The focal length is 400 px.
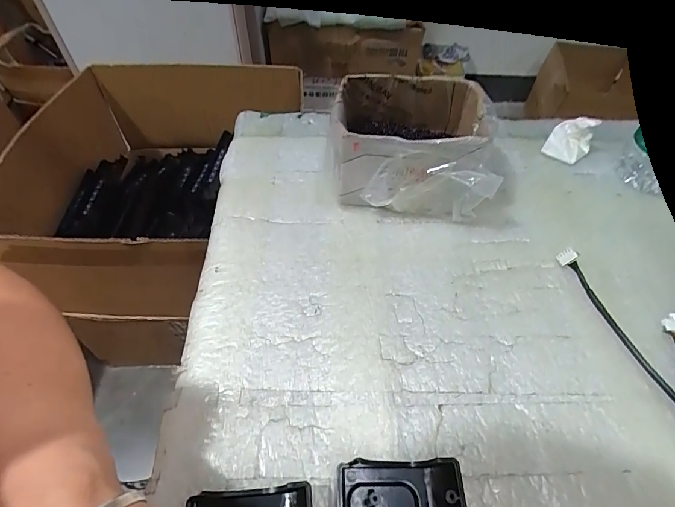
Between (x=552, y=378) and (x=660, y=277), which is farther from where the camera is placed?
(x=660, y=277)

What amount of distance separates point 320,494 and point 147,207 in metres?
0.956

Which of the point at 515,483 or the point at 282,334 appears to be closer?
the point at 515,483

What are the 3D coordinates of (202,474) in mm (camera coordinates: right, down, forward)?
(-79, 129, 235)

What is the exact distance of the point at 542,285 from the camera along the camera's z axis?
1.057ft

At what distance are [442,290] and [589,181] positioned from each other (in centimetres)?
21.4

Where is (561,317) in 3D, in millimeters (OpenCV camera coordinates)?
(171, 49, 305)

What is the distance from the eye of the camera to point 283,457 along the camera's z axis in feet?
0.798

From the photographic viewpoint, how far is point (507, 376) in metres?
0.277

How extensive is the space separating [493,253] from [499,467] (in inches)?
6.48

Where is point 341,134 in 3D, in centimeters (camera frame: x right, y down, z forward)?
(0.3, -9.1, 30.7)

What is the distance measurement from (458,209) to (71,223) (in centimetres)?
92.6

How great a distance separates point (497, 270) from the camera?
1.084 feet

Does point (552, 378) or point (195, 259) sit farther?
point (195, 259)

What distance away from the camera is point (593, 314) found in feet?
1.002

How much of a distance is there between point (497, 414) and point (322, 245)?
0.590 feet

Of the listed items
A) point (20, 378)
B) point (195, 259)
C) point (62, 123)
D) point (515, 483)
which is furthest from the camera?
point (62, 123)

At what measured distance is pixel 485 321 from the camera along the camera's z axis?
0.301 meters

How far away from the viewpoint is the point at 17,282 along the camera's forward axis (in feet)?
0.837

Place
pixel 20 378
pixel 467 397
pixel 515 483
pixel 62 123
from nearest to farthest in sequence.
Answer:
pixel 20 378, pixel 515 483, pixel 467 397, pixel 62 123

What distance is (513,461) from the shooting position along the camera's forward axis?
0.803ft

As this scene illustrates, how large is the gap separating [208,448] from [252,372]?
0.052 m

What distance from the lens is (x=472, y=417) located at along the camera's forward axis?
0.259m
